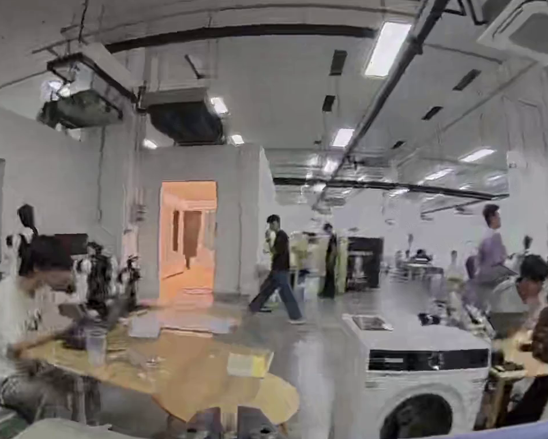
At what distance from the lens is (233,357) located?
1.261m

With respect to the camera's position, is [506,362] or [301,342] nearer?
[506,362]

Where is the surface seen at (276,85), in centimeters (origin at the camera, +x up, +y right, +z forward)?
(327.9, 13.6, 773.1)

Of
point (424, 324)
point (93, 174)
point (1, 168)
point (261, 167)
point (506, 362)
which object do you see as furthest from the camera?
point (261, 167)

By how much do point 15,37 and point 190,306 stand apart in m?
6.332

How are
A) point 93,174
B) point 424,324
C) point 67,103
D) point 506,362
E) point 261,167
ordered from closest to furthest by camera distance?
point 506,362, point 424,324, point 67,103, point 93,174, point 261,167

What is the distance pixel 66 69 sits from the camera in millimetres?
4080

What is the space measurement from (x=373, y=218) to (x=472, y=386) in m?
7.267

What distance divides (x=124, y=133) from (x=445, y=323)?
5861mm

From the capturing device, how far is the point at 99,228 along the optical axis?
212.43 inches

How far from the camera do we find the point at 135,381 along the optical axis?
0.941 meters

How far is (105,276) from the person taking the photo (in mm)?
2614

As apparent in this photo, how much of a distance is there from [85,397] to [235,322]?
3.486 metres

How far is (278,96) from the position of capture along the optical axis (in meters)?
8.155

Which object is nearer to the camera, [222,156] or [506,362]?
[506,362]

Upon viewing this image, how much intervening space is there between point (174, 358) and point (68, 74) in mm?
4934

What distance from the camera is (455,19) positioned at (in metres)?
4.647

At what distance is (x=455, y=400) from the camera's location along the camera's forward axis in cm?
112.8

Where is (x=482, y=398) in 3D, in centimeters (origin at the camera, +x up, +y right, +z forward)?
(-74.6, 97.5, 115.1)

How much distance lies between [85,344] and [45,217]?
13.713 feet

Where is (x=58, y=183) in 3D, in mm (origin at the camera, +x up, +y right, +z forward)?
(685, -3447, 4559)

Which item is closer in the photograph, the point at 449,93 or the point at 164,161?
the point at 164,161

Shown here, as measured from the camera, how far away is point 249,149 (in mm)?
6267
